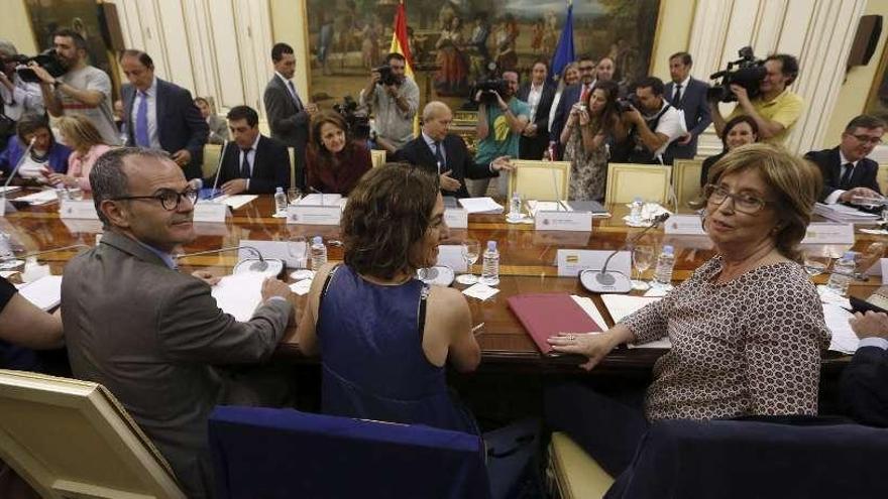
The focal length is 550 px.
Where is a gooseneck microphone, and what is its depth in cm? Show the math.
Position in the image: (611, 275)
Edges: (591, 291), (666, 213)
Size in the image = sqrt((666 - 591)^2 + (291 - 213)^2) = 108 px
Actual size ≈ 37.1 cm
Depth = focal length * actual size / size in the image = 550 * 37.1 / 108 = 188.9 cm
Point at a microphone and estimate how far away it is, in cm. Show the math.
Position in the image: (245, 262)
Edges: (177, 255), (283, 266)
Size in the image = sqrt((283 - 177)^2 + (266 - 255)^2) = 107 px
Actual size ≈ 38.1 cm
Depth = focal length * actual size / size in the image = 550 * 38.1 / 107 = 195.8 cm
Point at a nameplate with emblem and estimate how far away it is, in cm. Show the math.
Position in the image: (563, 221)
Edges: (534, 220), (591, 222)
Size in the image = sqrt((591 - 534)^2 + (222 - 220)^2) = 57 px
Actual size ≈ 25.4 cm
Depth = focal length * actual size / size in the image = 550 * 25.4 / 57 = 245.1 cm
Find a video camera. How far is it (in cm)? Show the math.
Position in the image: (738, 77)
Edges: (707, 99), (761, 59)
Size in the image = sqrt((761 - 707)^2 + (99 - 59)^2) = 67 px
Actual size ≈ 42.5 cm
Depth = focal length * actual size / size in the image = 550 * 42.5 / 67 = 348.9 cm
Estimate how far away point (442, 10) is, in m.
5.071
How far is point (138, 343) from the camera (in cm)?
133.0
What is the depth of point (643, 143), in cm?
350.2
